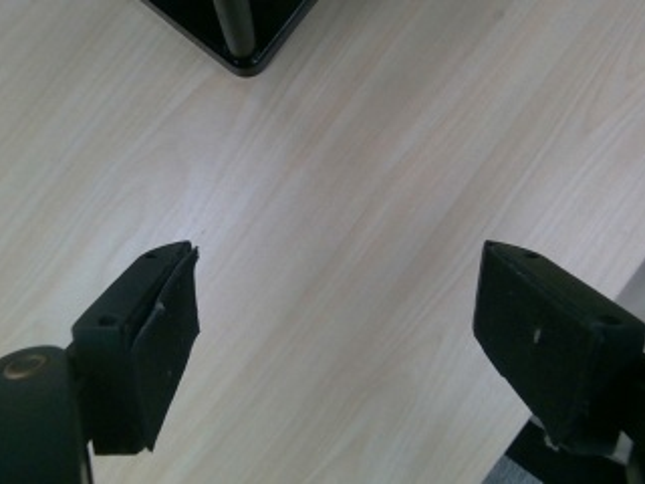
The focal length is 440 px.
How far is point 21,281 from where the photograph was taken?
229 millimetres

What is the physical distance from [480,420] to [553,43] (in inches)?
8.67

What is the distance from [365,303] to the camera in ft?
0.82

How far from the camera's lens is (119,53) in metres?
0.23

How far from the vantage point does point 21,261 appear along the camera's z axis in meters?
0.23

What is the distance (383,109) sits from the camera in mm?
249

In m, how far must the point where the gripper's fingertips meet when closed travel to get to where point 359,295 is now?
0.14

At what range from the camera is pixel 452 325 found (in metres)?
0.25

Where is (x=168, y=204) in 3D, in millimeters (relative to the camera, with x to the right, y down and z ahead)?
(-86, -21, 237)

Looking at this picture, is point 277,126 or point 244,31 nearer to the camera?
point 244,31

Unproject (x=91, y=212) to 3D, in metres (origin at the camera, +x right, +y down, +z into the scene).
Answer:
(-0.127, -0.016, 0.233)

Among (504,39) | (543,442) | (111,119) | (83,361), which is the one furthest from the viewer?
(543,442)

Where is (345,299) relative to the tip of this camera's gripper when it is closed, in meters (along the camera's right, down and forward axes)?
(0.010, 0.025, 0.135)

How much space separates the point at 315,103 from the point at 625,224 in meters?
0.19

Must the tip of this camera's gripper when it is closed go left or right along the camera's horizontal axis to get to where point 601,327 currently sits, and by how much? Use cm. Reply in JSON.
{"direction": "right", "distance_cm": 3.9}

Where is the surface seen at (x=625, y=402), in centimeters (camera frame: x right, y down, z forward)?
(4.7, 2.5, 7.0)

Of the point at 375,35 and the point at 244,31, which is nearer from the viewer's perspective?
the point at 244,31

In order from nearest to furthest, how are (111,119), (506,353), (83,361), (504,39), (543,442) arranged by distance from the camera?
(83,361) < (506,353) < (111,119) < (504,39) < (543,442)

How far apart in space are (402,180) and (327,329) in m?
0.09

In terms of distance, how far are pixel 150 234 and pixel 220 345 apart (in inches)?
2.88

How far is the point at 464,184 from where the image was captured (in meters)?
0.25

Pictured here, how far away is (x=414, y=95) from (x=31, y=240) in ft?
0.75

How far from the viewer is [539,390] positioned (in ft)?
0.26

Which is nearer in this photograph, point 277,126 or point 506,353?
point 506,353

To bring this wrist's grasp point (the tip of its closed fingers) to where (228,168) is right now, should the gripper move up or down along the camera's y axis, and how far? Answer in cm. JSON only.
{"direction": "up", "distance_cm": 4.8}

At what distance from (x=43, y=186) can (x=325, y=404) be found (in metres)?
0.20

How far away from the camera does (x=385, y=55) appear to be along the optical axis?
248 millimetres
